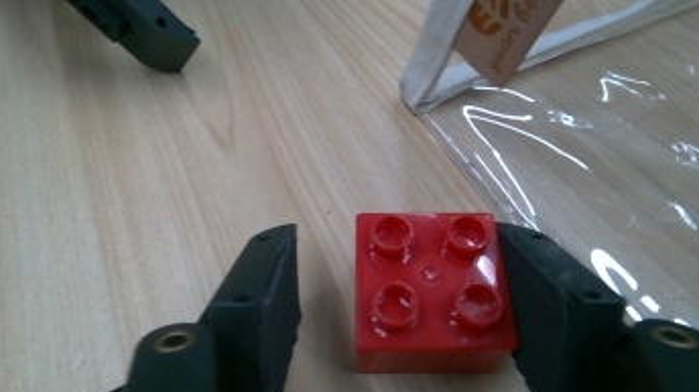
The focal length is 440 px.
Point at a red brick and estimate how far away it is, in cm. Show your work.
Pixel: (433, 289)
Edges: (356, 293), (506, 293)
Size in pixels = 506 - 356 = 150 px
Real size ≈ 2.8 cm
Depth = focal length · real size / size in pixels = 440 · 2.8 / 150 = 8.2 cm
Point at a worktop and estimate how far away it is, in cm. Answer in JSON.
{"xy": [57, 177], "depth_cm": 12.9}
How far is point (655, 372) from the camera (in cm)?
5.4
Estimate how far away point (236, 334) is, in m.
0.065
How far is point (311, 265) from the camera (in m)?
0.114
